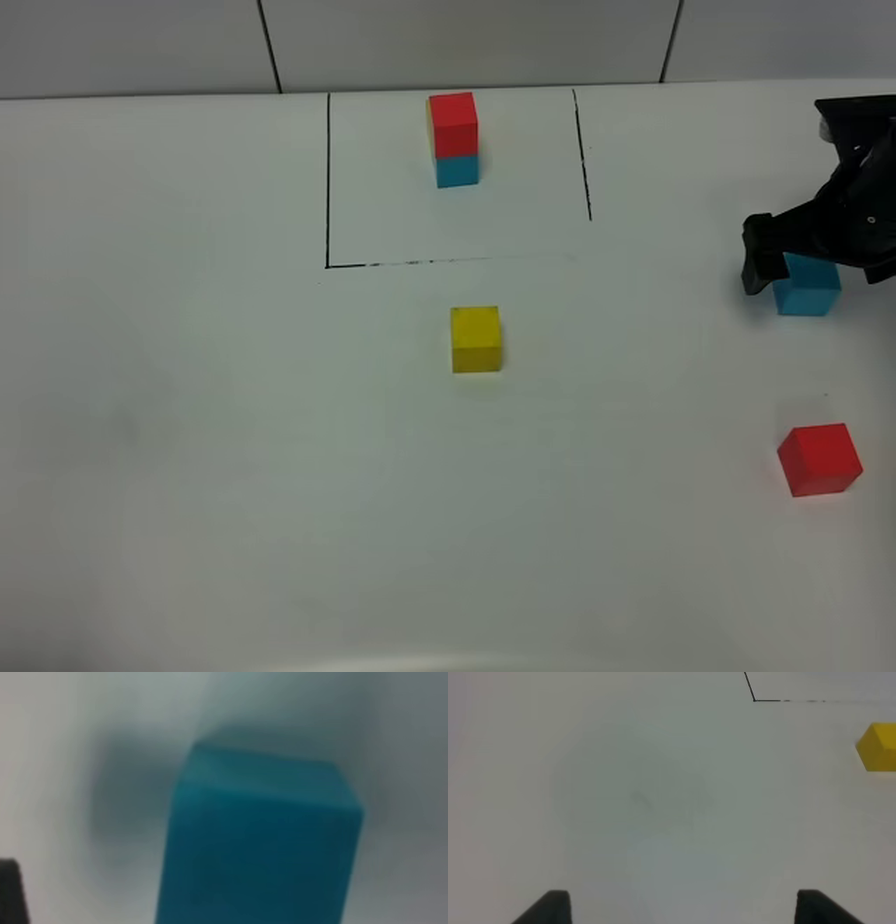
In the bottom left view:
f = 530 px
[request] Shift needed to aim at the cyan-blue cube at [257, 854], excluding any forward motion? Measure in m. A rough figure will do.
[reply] right by 0.00m, up by 0.01m
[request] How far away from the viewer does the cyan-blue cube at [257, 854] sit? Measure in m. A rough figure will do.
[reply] 0.11m
